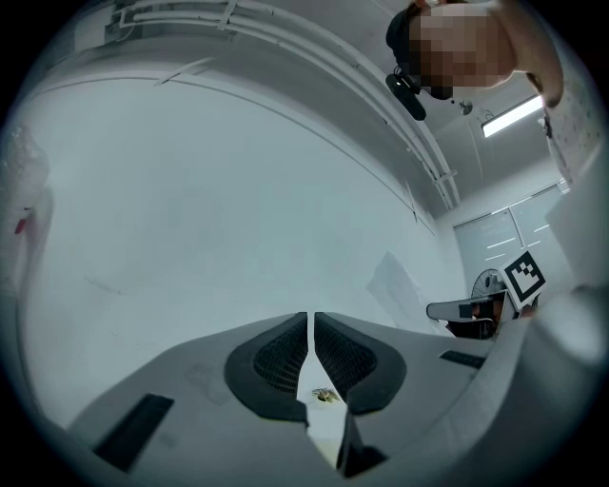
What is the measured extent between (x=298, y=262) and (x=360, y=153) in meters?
1.308

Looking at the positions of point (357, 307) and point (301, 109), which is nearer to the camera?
point (357, 307)

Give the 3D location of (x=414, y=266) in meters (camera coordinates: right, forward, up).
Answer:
(0.916, 1.041, -0.206)

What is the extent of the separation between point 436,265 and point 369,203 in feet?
5.113

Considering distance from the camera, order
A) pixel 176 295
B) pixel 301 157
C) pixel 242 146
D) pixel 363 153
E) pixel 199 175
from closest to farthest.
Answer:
1. pixel 176 295
2. pixel 199 175
3. pixel 242 146
4. pixel 301 157
5. pixel 363 153

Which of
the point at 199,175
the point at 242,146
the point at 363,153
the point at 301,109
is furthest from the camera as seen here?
the point at 363,153

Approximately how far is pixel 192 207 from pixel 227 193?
12.3cm

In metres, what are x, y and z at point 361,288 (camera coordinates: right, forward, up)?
(0.255, 0.625, -0.214)

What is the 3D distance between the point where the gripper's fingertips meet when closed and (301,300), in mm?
381

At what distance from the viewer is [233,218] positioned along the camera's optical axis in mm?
423

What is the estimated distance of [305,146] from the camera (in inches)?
28.74

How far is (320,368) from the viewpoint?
0.412m

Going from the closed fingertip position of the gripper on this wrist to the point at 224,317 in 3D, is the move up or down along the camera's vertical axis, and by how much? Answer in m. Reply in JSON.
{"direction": "down", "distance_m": 0.149}

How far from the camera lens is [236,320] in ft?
1.134

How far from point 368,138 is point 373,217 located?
1.415m

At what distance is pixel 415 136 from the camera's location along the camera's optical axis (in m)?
1.144

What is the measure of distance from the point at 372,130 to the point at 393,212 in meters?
1.436

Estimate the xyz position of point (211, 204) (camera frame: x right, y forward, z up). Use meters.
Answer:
(-0.296, 0.396, 0.118)

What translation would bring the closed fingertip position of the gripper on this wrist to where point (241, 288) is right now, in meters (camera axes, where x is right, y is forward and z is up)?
(-0.193, 0.269, -0.079)

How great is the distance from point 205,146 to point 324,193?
56.3 centimetres

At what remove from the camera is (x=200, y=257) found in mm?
344

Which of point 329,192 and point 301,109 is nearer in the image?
point 329,192

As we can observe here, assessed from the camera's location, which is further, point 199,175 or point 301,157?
point 301,157

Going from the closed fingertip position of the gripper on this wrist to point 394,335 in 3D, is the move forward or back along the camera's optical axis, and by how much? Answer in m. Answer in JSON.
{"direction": "back", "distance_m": 0.044}

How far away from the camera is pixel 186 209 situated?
351 mm

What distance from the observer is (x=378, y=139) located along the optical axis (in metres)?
1.662

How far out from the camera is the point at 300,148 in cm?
69.7
